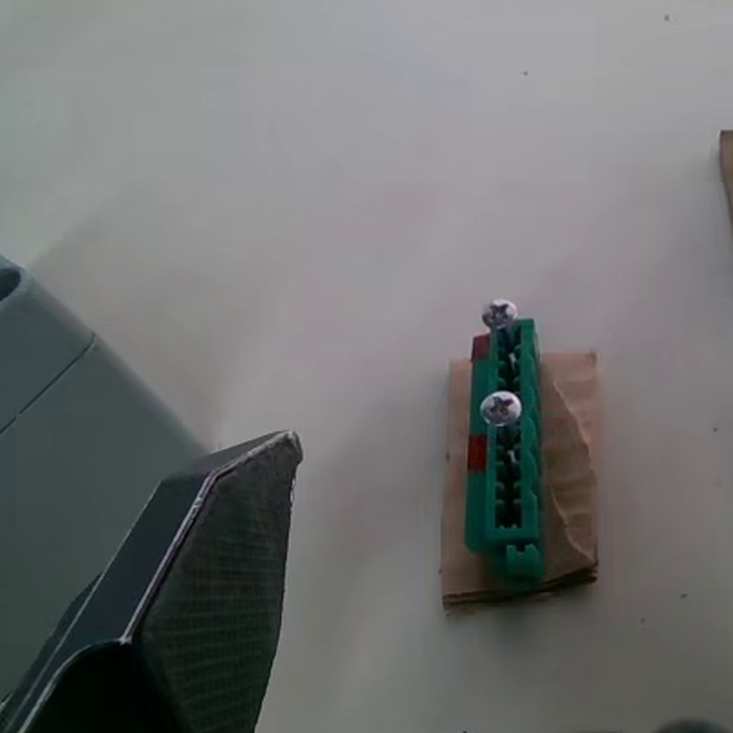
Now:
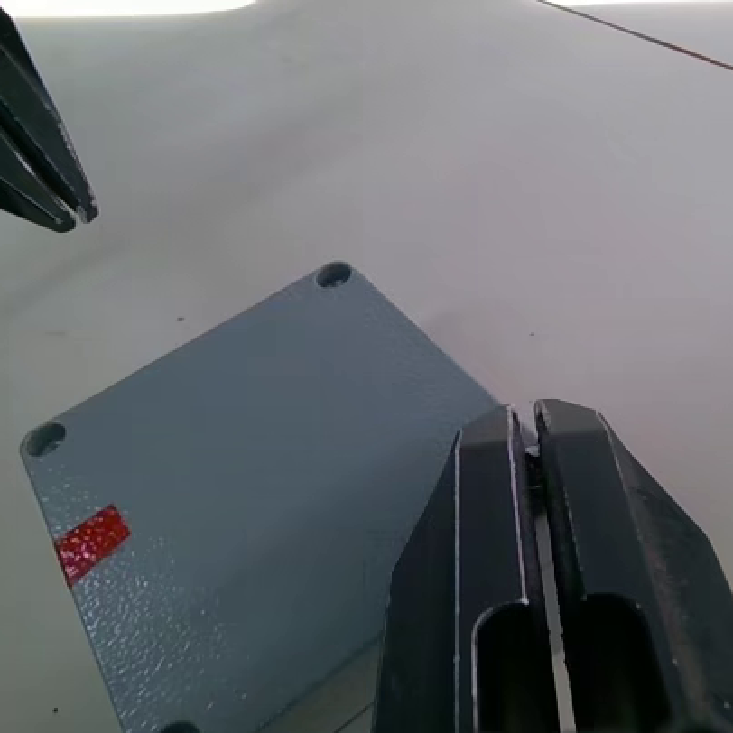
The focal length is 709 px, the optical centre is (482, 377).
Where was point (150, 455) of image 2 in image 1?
out of view
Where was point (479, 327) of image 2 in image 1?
[123, 222]
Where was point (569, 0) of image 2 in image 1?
out of view
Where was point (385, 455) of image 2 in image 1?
out of view
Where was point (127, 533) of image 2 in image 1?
out of view
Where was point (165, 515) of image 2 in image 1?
out of view
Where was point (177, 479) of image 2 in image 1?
out of view
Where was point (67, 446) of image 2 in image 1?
out of view
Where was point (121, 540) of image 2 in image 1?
out of view
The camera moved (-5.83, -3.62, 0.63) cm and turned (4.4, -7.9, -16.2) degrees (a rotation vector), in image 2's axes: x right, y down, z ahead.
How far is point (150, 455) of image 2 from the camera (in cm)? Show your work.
Match in image 1: out of view, so can't triangulate
Estimated depth ≈ 11.3 cm
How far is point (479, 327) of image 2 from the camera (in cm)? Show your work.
Match in image 1: (123, 222)
Lens distortion: small
Corrected for the turn = (123, 222) rotated by (-4.4, 7.9, 16.2) degrees = (287, 210)
Parallax in x = 287 - 479 = -192 px
Pixels from centre = 287 - 482 = -195 px
Depth = (focal length × move right - pixels from centre × move ahead) / parallax = (709 × (-5.83) - (-195) × 0.63) / (-192) = (-4133.47 - (-122.85)) / (-192) = -4010.62 / (-192) = 20.9 cm
